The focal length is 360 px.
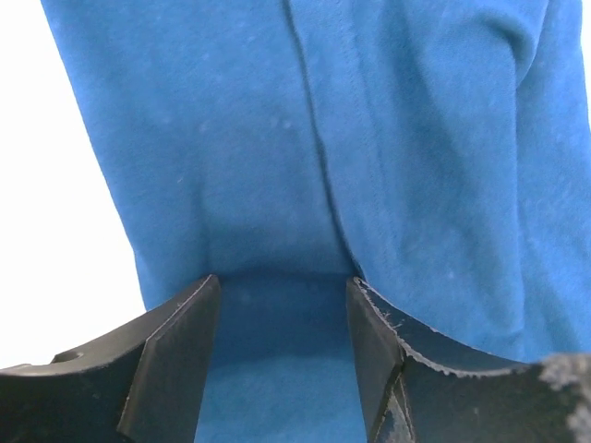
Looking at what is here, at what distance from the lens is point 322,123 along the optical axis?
0.454 feet

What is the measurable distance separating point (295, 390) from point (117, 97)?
138mm

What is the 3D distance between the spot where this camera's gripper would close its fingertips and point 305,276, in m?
0.010

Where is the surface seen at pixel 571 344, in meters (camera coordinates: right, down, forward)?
(0.123, 0.055, 0.162)

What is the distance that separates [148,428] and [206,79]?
0.113 metres

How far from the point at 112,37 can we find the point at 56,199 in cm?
6.8

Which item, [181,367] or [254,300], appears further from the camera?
[254,300]

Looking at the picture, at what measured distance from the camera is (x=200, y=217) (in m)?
0.140

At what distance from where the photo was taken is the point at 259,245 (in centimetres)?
14.5

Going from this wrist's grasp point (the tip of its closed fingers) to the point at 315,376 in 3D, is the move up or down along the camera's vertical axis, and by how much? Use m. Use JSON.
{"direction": "down", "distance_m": 0.042}

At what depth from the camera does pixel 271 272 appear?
0.491 feet

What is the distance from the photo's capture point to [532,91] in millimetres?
148

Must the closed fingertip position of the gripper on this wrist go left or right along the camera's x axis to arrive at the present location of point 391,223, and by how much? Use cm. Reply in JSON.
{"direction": "right", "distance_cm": 4.6}

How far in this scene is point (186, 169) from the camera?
0.137 meters

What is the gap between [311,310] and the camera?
15.4cm

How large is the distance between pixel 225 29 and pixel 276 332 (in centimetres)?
12.2

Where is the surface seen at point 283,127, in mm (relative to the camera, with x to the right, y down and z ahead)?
(-7, -37, 138)

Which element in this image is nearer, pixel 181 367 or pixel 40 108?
pixel 181 367

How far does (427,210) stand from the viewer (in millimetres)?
150

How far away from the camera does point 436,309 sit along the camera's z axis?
0.155 metres

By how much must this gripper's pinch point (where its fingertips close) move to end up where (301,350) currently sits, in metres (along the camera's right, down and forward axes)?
(0.008, 0.030, 0.008)

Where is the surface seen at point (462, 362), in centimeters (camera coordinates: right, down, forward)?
(3.0, 2.6, 6.6)

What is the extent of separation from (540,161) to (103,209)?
0.185 metres

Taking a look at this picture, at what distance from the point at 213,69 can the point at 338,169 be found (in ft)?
0.197

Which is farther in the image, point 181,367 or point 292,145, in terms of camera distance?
point 292,145
